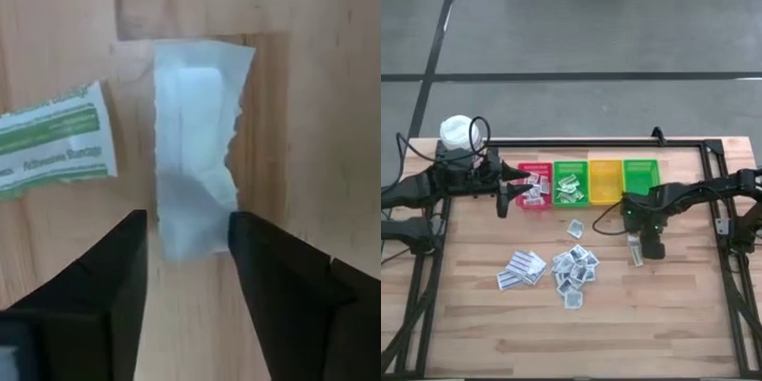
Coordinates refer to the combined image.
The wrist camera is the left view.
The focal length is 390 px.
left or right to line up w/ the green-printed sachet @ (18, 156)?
It's left for the green-printed sachet @ (18, 156).
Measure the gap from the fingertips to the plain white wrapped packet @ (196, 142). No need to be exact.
The plain white wrapped packet @ (196, 142) is 0.03 m away.
